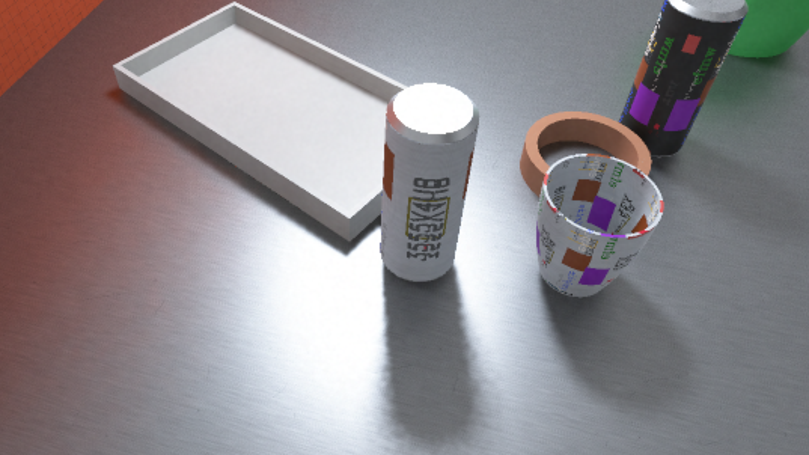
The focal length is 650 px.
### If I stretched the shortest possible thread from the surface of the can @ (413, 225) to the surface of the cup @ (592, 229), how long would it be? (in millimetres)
46

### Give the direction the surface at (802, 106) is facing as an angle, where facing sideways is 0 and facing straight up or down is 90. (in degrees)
90

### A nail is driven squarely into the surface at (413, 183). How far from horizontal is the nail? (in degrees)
0

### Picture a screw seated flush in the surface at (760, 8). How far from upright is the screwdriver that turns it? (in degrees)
84

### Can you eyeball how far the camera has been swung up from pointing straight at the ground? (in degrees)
41

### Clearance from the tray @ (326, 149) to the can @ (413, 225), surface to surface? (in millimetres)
18

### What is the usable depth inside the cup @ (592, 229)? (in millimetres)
74

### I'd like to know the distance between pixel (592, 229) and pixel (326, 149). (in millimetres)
214

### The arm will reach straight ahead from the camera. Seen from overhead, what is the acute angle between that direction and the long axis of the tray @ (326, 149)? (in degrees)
56

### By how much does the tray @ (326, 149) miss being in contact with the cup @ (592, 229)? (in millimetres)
103

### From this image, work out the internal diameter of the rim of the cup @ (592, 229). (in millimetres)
67

